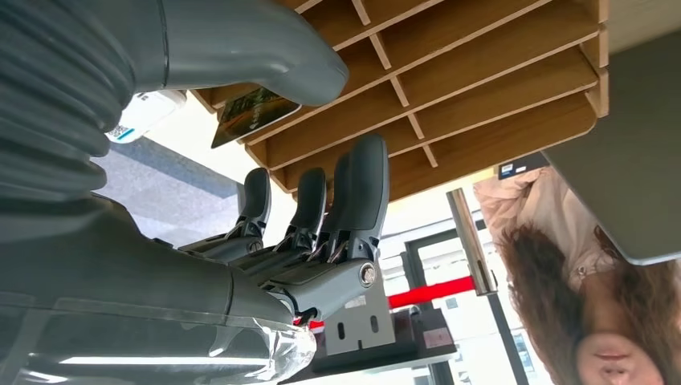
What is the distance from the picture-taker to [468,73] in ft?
0.652

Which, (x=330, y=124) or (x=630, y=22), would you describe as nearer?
(x=330, y=124)

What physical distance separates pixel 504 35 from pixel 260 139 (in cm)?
15.8

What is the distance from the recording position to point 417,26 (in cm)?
19.6

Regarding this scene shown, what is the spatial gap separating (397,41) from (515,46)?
0.216ft

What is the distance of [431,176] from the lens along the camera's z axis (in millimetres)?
243

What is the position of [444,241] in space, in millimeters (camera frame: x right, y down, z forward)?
(1141, 491, 3792)

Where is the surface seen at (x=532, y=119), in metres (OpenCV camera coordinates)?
(0.126, -0.051, 0.225)

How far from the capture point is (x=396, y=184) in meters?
0.253

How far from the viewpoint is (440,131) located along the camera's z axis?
0.219 metres

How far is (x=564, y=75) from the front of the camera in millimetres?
198

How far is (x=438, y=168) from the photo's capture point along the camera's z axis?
0.797ft

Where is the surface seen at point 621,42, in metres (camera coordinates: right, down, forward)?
(0.289, -0.159, 0.352)

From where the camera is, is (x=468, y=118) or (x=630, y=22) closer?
(x=468, y=118)

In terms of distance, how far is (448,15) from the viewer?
0.621 ft

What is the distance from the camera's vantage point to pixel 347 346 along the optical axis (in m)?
1.010

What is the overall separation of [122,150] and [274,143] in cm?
161.0

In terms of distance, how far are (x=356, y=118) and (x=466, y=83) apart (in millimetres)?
68

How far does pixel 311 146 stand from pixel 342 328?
0.916 m

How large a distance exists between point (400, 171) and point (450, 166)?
0.037 meters
